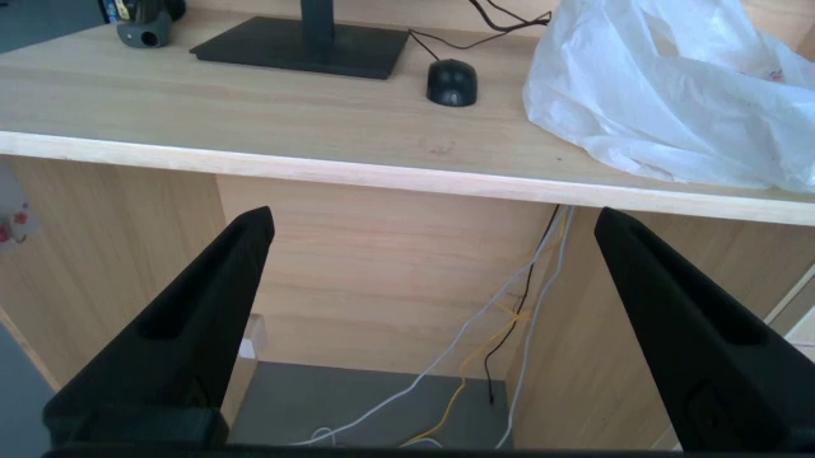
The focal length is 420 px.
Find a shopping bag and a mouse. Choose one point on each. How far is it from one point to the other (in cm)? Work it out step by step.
Shopping bag: at (662, 89), depth: about 28.5 cm
Mouse: at (451, 83), depth: about 39.3 cm
Difference across the image: about 14.1 cm
Depth difference = 39.3 - 28.5 = 10.8 cm
Straight-line distance = sqrt(difference across the image^2 + depth difference^2) = sqrt(14.1^2 + 10.8^2) = 17.8 cm
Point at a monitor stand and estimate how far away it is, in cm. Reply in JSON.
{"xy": [306, 45], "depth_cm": 48.5}
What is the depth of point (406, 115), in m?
0.37
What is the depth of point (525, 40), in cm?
61.4
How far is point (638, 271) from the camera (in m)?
0.11
